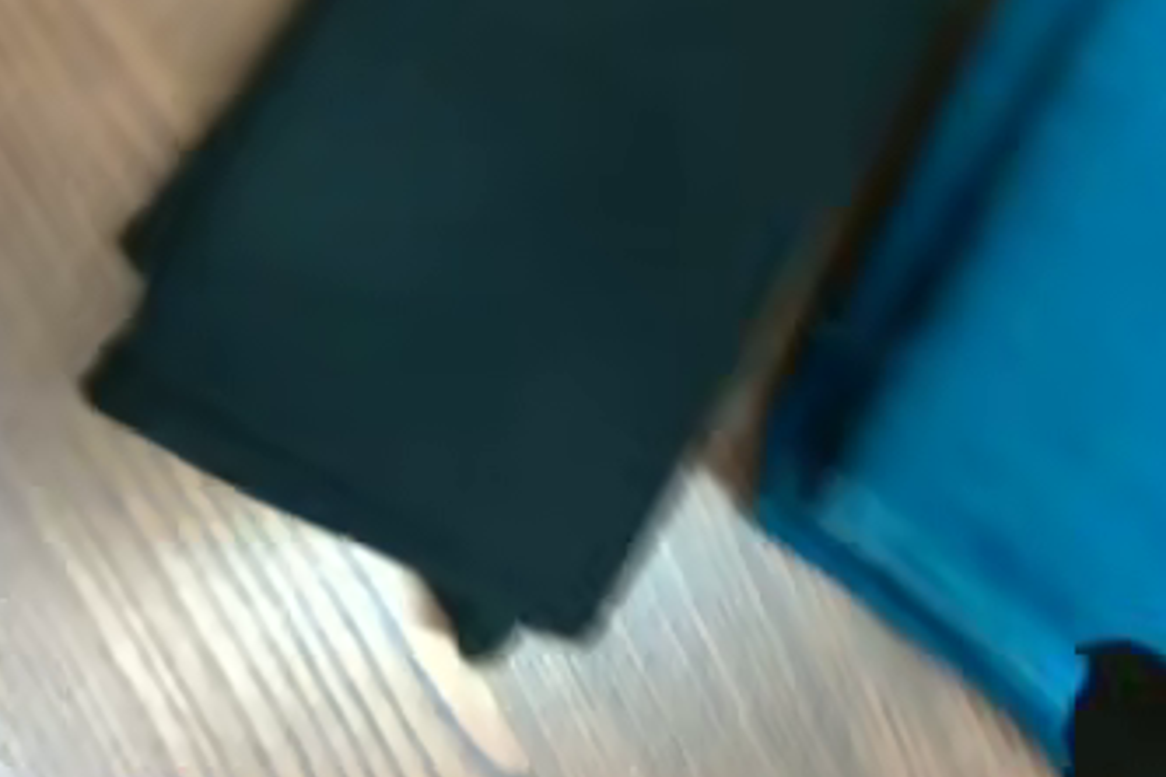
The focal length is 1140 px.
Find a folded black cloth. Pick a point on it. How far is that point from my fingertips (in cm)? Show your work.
Where the fingertips would meet: pixel (509, 683), depth ≈ 9.5 cm
Folded black cloth: pixel (533, 211), depth ≈ 28.5 cm
Ahead = object depth - fingertip depth = 28.5 - 9.5 = 19.0 cm
Right of the fingertips ≈ 0.4 cm
Down from the fingertips ≈ -5.1 cm
Straight-line distance = √(ahead² + right² + down²) = √(19.0² + 0.4² + (-5.1)²) = 19.7 cm
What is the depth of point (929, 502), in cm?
29.3
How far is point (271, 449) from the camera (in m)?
0.273
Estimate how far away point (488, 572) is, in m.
0.288
